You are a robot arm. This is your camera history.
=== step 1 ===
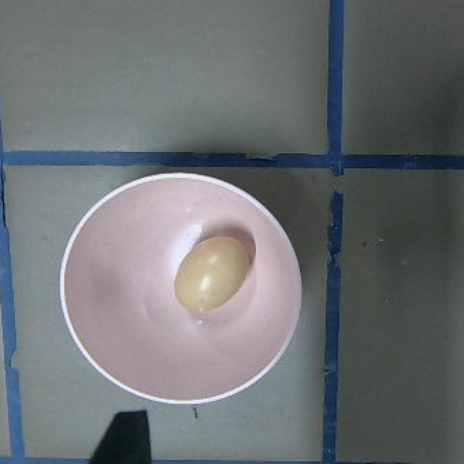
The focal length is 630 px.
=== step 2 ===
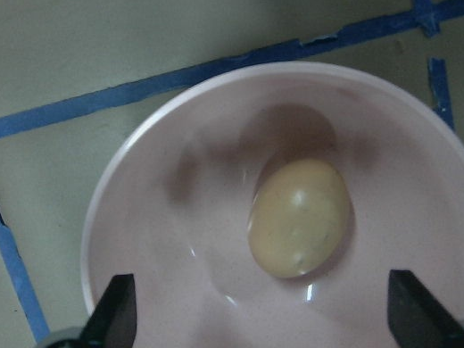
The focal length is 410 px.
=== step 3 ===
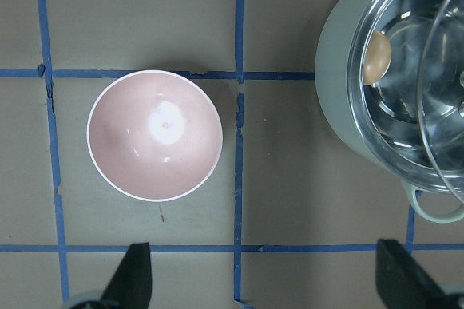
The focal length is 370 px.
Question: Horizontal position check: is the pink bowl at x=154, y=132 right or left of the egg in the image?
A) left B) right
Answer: A

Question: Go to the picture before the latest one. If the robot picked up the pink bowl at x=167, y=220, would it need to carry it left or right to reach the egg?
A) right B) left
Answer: A

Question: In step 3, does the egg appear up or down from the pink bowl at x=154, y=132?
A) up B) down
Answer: A

